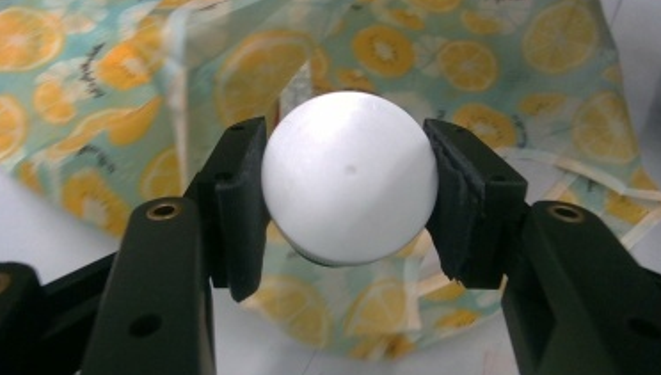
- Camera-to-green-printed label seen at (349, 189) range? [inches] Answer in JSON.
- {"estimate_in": 3.0}
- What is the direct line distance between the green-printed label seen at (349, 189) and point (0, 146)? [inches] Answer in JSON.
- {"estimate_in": 9.5}
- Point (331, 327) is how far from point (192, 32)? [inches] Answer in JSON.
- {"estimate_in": 5.4}
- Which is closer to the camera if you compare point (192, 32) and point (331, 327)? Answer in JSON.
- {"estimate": "point (192, 32)"}
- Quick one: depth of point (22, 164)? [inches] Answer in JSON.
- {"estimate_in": 8.3}
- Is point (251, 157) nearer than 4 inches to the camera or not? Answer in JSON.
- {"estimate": true}
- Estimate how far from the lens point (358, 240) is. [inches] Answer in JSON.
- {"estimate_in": 3.1}
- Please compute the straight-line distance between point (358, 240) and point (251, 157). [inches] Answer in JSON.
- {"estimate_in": 1.1}
